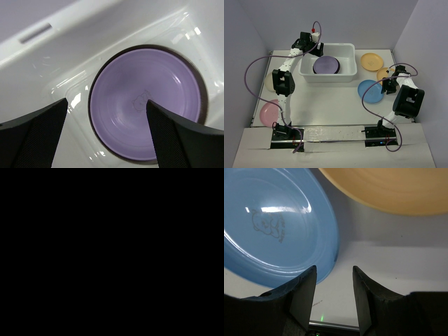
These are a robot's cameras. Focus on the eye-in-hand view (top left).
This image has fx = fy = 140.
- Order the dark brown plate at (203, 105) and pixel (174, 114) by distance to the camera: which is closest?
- Pixel (174, 114) is closest.
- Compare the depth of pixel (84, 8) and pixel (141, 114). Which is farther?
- Pixel (141, 114) is farther.
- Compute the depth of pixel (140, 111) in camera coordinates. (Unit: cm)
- It's roughly 25.6 cm from the lens.
